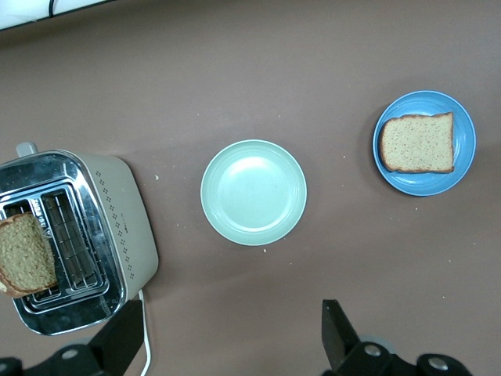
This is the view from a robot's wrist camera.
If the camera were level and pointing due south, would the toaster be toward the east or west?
east

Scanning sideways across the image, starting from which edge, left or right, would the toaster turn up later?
right

